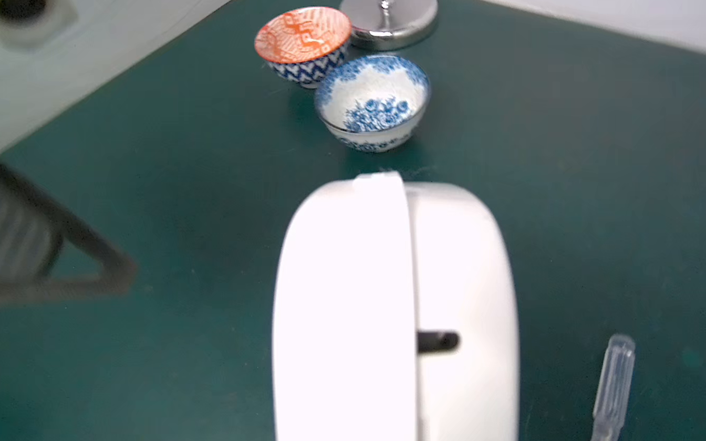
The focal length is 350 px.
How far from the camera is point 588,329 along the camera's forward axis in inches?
10.49

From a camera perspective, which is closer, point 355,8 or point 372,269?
point 372,269

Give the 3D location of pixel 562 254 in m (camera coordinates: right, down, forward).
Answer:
(0.194, 0.029, 0.308)

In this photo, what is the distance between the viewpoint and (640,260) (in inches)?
11.66

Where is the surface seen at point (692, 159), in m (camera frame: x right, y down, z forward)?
(0.369, -0.062, 0.354)

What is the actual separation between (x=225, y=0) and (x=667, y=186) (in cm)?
73.8

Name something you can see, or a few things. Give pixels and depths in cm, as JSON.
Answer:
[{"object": "screwdriver", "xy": [612, 394], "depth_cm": 23.5}, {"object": "alarm", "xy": [394, 366], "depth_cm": 5.7}]

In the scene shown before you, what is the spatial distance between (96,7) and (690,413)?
2.626 ft

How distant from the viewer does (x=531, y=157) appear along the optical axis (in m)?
0.38

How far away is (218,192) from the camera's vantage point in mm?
404

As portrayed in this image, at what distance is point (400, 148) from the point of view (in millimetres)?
411

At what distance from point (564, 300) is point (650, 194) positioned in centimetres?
15.9

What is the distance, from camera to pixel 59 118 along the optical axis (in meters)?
0.53

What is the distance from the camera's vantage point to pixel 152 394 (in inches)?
11.05

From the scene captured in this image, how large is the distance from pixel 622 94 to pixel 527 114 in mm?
132

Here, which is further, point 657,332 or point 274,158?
point 274,158

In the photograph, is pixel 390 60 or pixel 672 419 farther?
pixel 390 60

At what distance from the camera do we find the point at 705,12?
0.39 m
